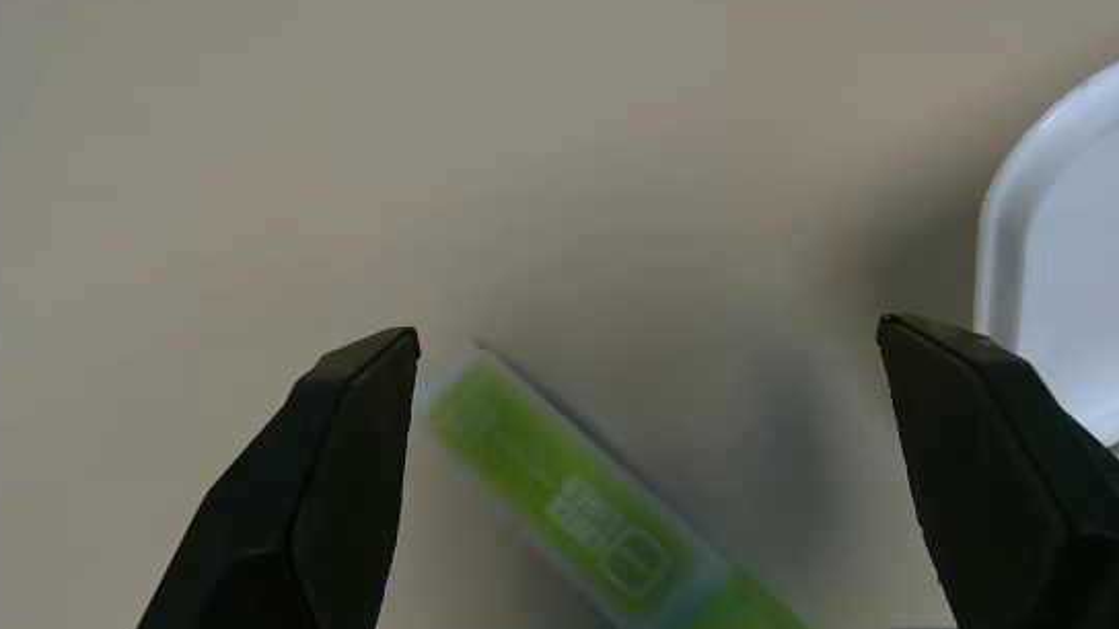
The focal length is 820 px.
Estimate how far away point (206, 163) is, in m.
0.221
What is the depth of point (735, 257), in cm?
19.6
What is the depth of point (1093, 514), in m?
0.076
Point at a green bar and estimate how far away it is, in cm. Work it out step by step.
Location: (595, 510)
Opposite edges: (574, 582), (653, 492)
Apparent size = √((653 - 574)² + (582 - 492)²) = 120 px
Physical size ≈ 2.5 cm
Distance from the camera = focal length × physical size / apparent size = 820 × 2.5 / 120 = 17.1 cm
